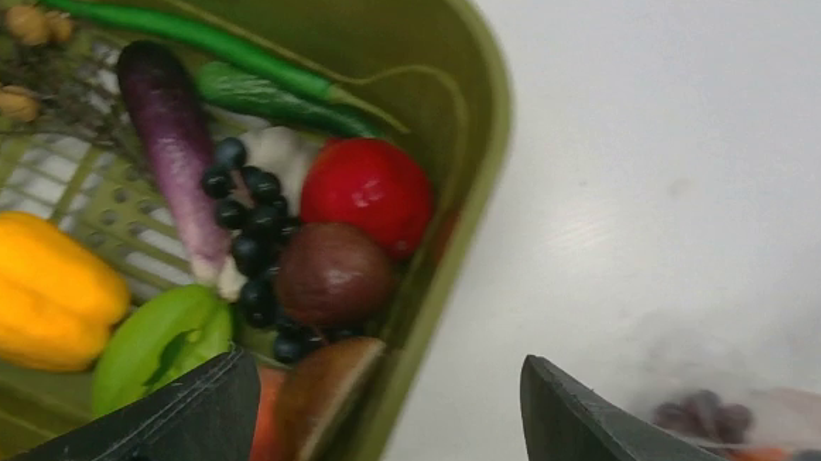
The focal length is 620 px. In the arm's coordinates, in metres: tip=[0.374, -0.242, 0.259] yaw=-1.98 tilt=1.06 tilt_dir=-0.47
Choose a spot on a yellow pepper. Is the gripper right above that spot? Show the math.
Yellow pepper: at (28, 300)
Spot straight below the gripper: (368, 379)
Offset right in the image: about -0.166 m
Offset up in the image: about 0.038 m
Image right, in the arm's axes = (cos(yaw), sin(yaw)) = (cos(-1.98), sin(-1.98)) = (-0.398, -0.917)
Image up, in the arm's axes = (-sin(yaw), cos(yaw)) = (0.917, -0.398)
Move = offset right * image right + offset up * image up = -0.166 * (-0.398, -0.917) + 0.038 * (0.917, -0.398) = (0.101, 0.137) m
Target = tip + move = (0.374, -0.242) + (0.101, 0.137) = (0.475, -0.105) m
Length of the move = sqrt(0.101^2 + 0.137^2) = 0.170 m
Lined up (within 0.02 m)? 0.170 >= 0.02, so no
